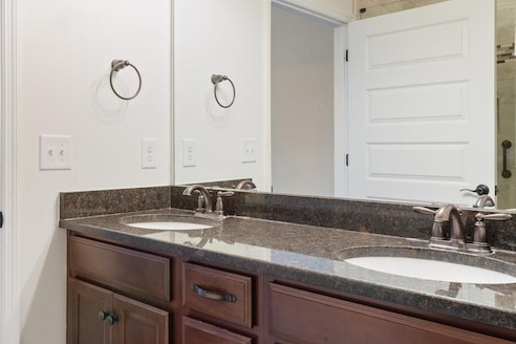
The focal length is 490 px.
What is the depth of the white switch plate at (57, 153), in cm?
181.9
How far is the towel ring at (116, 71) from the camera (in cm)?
202.1
